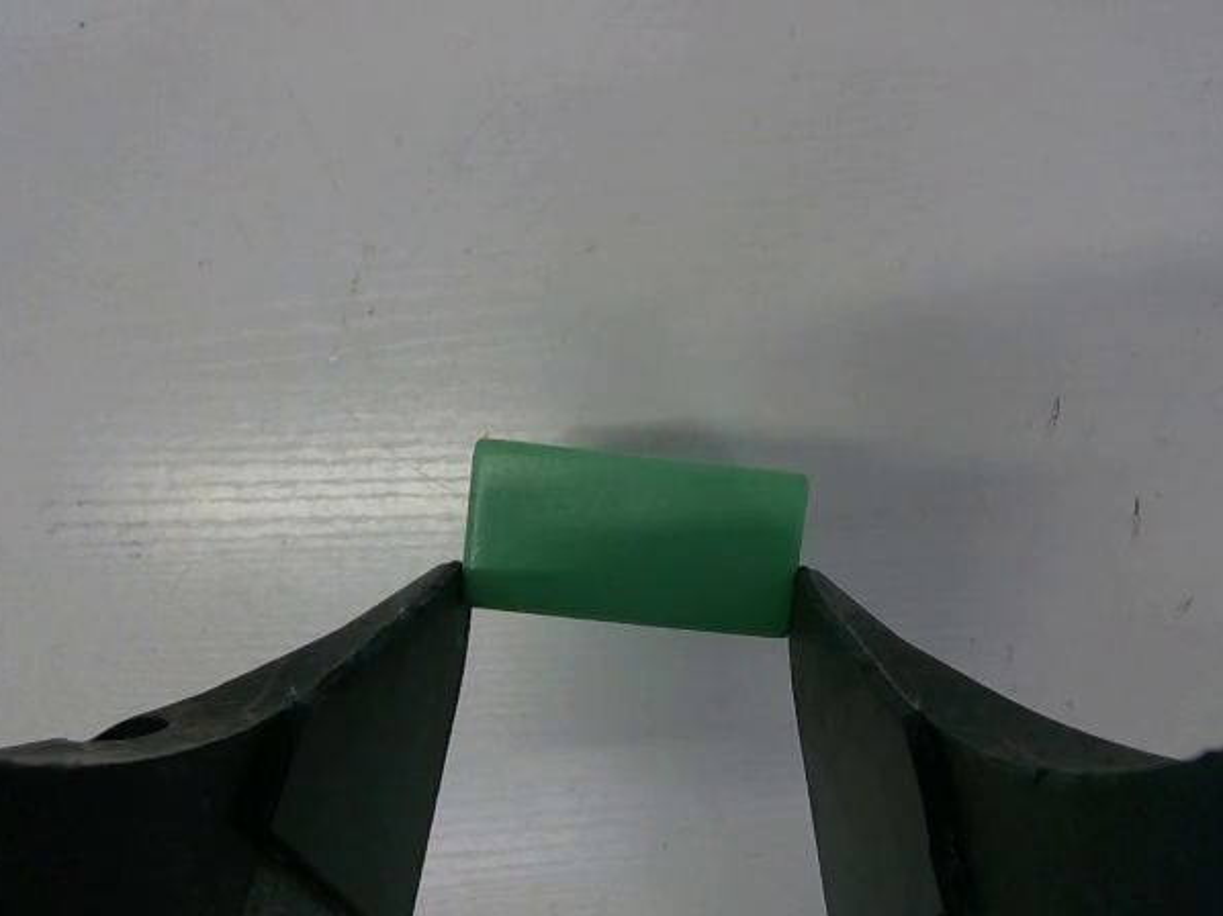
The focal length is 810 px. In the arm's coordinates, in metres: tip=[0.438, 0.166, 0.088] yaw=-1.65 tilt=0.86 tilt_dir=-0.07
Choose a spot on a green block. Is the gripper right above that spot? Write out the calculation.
Green block: at (579, 532)
Spot straight below the gripper: (626, 587)
Error right in the picture ≈ -0.008 m
Error up in the picture ≈ 0.010 m
Picture right, in the arm's axes = (cos(yaw), sin(yaw)) = (cos(-1.65), sin(-1.65)) = (-0.079, -0.997)
Picture up, in the arm's axes = (-sin(yaw), cos(yaw)) = (0.997, -0.079)
Move = error right × picture right + error up × picture up = -0.008 × (-0.079, -0.997) + 0.010 × (0.997, -0.079) = (0.011, 0.007) m
Goal = tip + move = (0.438, 0.166) + (0.011, 0.007) = (0.449, 0.173) m
Distance to move = √(0.011² + 0.007²) = 0.013 m
Lined up (within 0.02 m)? 0.013 < 0.02, so yes
